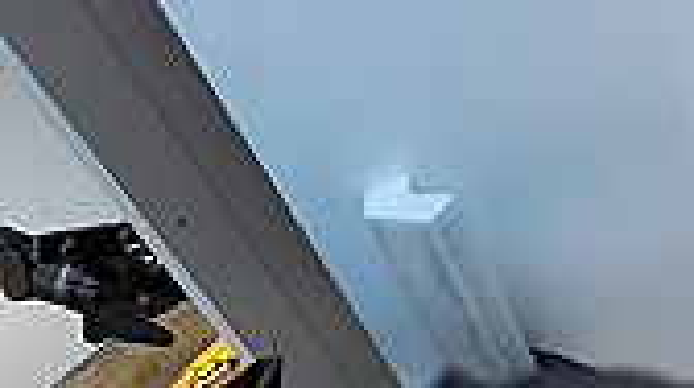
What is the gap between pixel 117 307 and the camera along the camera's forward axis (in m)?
0.32

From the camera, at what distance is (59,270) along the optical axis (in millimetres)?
331

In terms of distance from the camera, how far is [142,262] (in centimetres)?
35.8

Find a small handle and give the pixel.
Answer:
[444,274]

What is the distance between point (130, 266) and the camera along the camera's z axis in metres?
0.35
